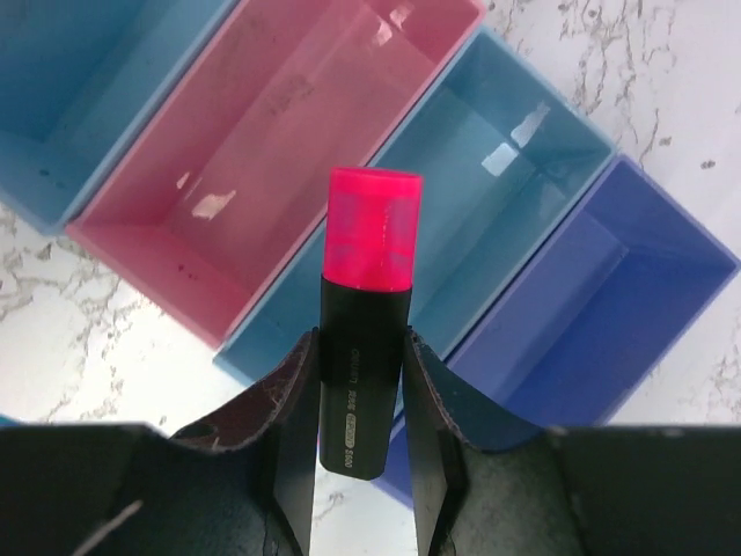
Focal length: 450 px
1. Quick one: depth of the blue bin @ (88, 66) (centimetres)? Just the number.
22.6
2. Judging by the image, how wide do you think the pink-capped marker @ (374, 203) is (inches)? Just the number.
1.0
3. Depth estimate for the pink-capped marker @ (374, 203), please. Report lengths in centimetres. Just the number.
12.4
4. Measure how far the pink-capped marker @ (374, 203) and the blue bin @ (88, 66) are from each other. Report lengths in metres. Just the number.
0.196
